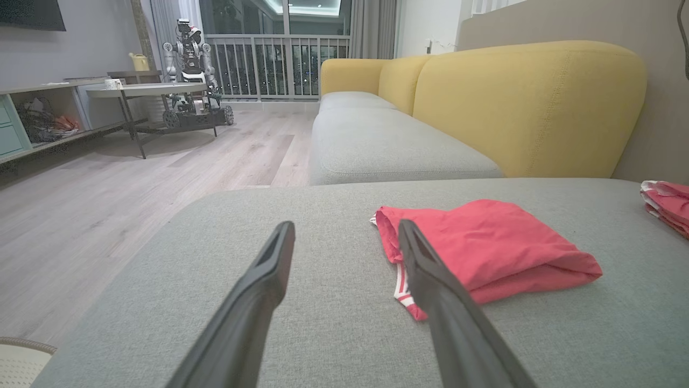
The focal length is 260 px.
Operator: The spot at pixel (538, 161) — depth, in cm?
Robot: It's roughly 72.4 cm from the lens.
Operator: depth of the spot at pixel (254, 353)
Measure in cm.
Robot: The camera is 6.4 cm from the spot at pixel (254, 353).
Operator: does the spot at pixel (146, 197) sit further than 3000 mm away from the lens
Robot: no
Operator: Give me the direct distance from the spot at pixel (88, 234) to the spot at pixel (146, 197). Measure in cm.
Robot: About 32.0 cm, straight-line.
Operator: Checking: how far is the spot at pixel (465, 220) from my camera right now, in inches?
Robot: Around 12.3 in.
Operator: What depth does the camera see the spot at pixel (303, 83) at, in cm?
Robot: 368.4 cm.
